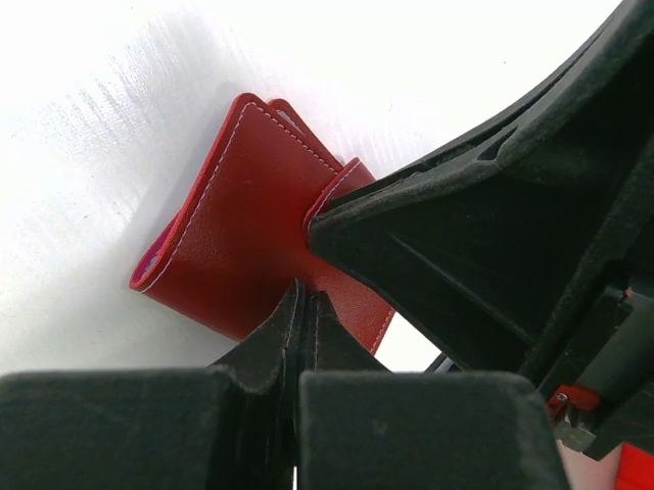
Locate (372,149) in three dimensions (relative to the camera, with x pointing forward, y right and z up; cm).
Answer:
(17.5, 1.9, 4.4)

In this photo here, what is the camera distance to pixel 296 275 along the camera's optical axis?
0.15 m

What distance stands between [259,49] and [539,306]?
11.7cm

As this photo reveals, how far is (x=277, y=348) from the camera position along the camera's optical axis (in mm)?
89

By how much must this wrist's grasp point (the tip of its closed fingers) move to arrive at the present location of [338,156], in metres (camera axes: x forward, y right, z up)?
(0.015, 0.010, 0.057)

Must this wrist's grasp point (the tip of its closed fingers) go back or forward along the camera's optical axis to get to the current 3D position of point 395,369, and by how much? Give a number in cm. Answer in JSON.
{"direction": "forward", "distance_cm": 6.4}

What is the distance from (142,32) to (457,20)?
150mm

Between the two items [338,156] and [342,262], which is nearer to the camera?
[342,262]

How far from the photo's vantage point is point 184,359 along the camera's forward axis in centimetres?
13.8

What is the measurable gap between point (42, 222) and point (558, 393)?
13.6 cm

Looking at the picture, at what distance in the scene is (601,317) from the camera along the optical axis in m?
0.07

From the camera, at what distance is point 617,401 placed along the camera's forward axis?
0.263ft

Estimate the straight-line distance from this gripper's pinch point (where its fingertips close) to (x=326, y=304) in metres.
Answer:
0.03

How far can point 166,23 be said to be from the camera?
0.12 metres

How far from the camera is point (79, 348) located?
0.384ft

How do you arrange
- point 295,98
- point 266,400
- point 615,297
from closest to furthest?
point 266,400
point 615,297
point 295,98

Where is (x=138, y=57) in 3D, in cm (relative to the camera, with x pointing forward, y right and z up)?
(11.3, -5.5, 5.5)

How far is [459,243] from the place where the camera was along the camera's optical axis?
99 millimetres

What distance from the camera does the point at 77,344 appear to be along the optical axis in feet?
0.38

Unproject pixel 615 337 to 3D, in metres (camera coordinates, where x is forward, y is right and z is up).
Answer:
(0.075, 0.054, -0.017)

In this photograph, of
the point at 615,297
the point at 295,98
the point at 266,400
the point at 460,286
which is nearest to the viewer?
the point at 266,400

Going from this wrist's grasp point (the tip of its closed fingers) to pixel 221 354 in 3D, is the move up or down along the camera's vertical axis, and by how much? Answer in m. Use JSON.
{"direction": "down", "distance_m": 0.020}

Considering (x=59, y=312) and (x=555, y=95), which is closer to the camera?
(x=555, y=95)

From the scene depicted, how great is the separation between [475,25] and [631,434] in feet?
0.65

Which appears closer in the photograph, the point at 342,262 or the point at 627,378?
the point at 627,378
